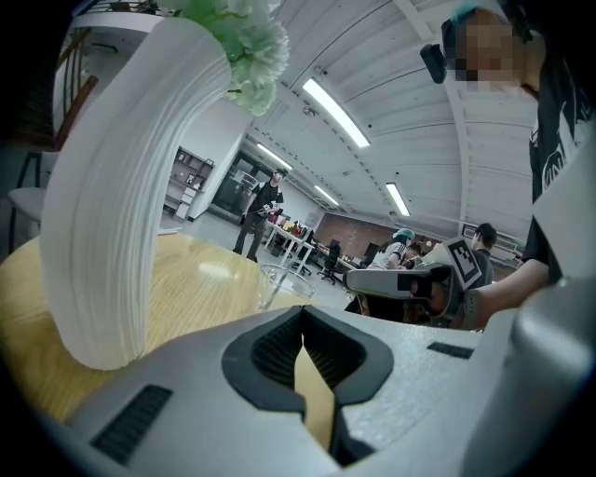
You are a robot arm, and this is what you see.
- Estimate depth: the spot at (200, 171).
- 2.51m
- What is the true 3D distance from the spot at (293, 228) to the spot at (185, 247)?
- 3.11m
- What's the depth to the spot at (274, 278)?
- 0.22m
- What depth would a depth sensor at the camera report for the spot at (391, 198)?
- 3.45m
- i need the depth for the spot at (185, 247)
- 0.31m
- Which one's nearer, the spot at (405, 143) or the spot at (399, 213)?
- the spot at (405, 143)
